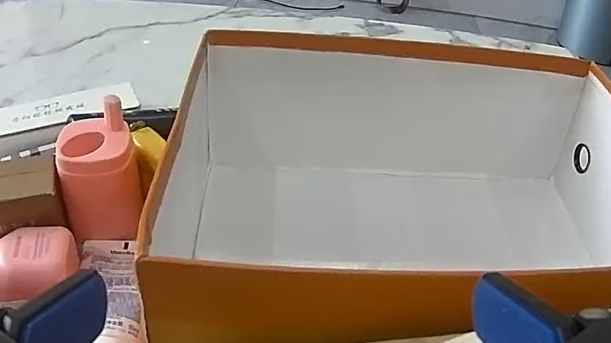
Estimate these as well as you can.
**Question:** What is the longest measurement of the pink bottle at pixel (96, 155) in metres? Return JSON.
**Answer:** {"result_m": 0.08}

**Question:** Which of these two is further from the camera: the pink bottle at pixel (96, 155), the storage box at pixel (337, 190)? Return JSON.
**Answer:** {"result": "storage box"}

